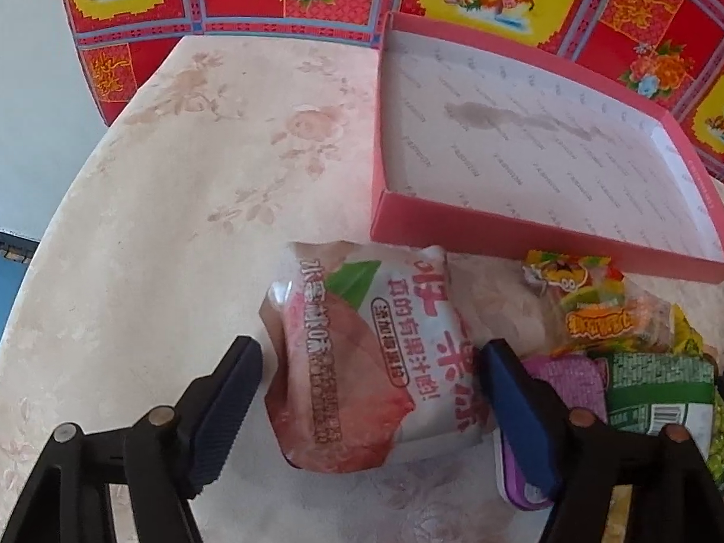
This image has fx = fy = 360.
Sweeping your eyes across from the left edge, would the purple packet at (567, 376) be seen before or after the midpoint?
After.

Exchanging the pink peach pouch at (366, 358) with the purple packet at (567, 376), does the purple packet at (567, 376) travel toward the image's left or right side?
Left.

